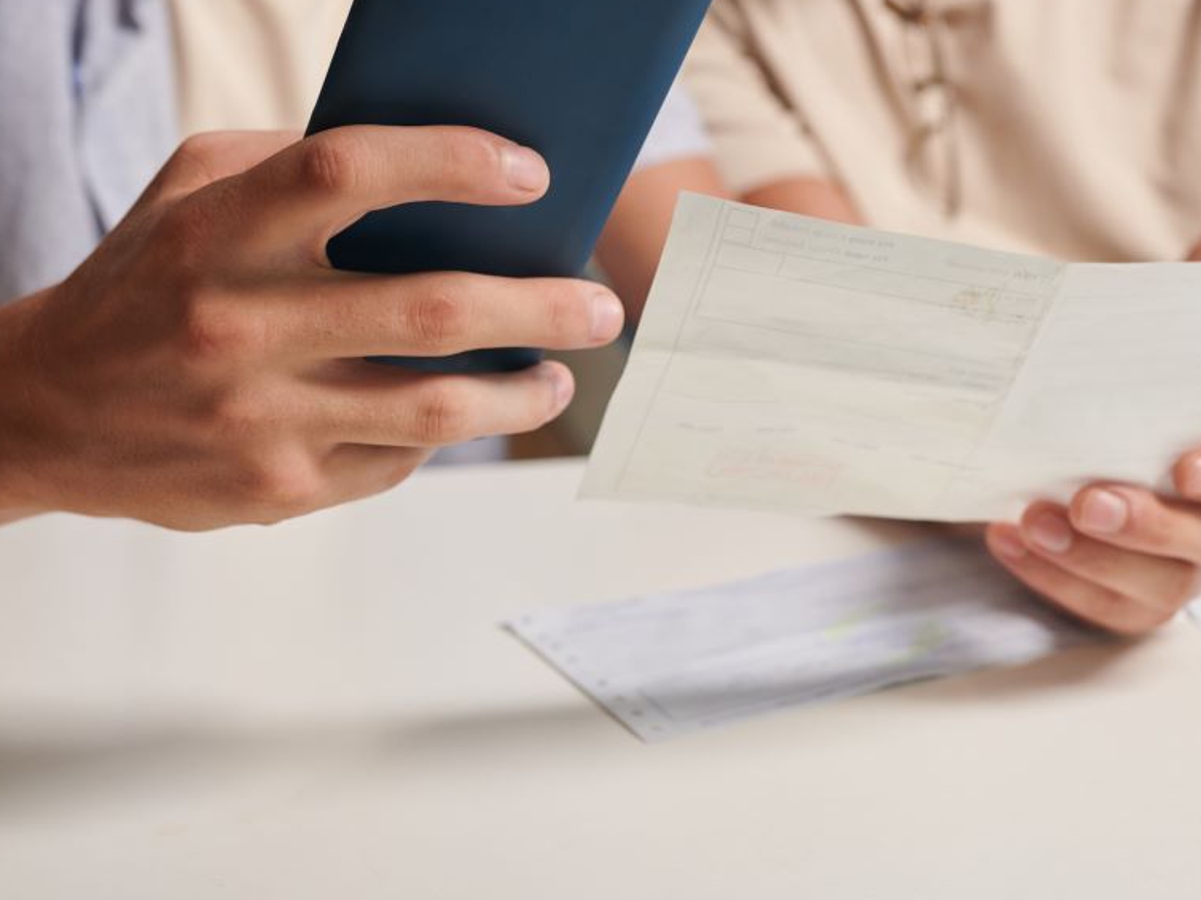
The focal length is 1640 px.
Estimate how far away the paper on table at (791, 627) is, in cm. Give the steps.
Edge pixels: (507, 623), (1078, 638)
True size ≈ 25.3 cm
Apparent size = √((1078 − 507)² + (638 − 623)²) = 571 px
Depth = focal length × true size ÷ apparent size = 1640 × 25.3 ÷ 571 = 72.7 cm
